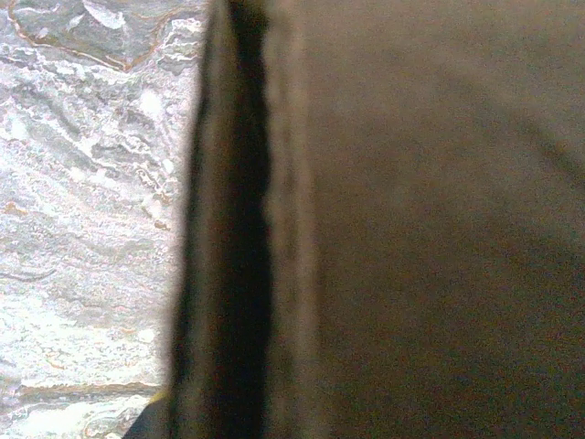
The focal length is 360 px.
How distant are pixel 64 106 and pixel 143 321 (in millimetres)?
165

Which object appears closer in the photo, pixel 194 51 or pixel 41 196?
pixel 41 196

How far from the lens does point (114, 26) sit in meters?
0.260

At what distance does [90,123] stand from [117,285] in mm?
120

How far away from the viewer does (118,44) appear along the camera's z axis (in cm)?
26.1

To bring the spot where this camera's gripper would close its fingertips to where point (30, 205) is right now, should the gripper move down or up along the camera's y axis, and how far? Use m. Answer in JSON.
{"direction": "up", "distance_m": 0.045}

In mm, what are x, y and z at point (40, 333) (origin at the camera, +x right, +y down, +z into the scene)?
(-181, 80, 250)

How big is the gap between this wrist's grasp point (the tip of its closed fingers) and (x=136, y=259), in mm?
209

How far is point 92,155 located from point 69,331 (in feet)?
0.419

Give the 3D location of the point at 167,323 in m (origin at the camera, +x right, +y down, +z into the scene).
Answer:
(-0.097, 0.078, 0.269)

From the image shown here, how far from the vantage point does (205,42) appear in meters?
0.274

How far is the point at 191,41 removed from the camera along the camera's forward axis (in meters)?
0.272

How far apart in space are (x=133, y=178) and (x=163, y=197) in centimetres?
2.5

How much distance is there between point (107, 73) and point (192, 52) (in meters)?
0.063

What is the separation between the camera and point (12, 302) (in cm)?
24.6

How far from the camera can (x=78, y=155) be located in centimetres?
25.5

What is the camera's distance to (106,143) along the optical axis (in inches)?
10.20

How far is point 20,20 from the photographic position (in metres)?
0.247

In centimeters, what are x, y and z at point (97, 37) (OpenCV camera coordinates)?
(-14.5, -13.2, 25.7)

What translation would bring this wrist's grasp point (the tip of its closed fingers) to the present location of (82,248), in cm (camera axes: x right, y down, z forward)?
(-15.5, -1.5, 16.3)

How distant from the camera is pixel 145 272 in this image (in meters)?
0.265

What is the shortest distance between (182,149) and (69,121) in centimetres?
7.9
